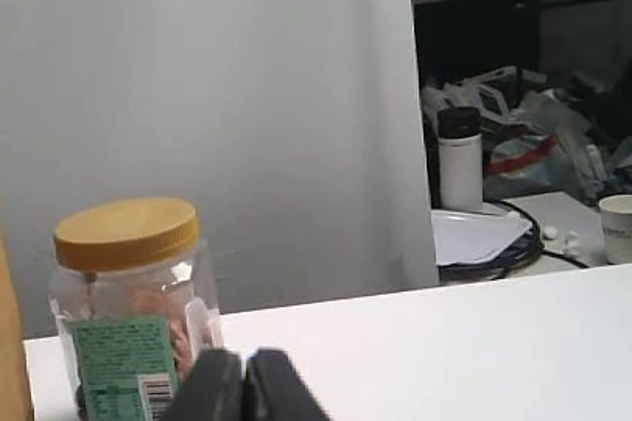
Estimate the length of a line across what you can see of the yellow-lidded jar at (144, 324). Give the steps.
True size ≈ 10.5 cm
Opposite edges: (63, 343), (219, 307)
Apparent size = sqrt((219 - 63)^2 + (343 - 307)^2) = 160 px
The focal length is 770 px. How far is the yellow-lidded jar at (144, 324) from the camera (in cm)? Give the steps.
Distance from the camera = focal length * true size / apparent size = 770 * 10.5 / 160 = 50.5 cm
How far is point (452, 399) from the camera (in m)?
0.532
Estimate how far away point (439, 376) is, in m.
0.561
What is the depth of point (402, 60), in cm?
84.0
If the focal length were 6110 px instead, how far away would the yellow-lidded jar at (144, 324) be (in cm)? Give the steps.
Distance from the camera = focal length * true size / apparent size = 6110 * 10.5 / 160 = 401.0 cm
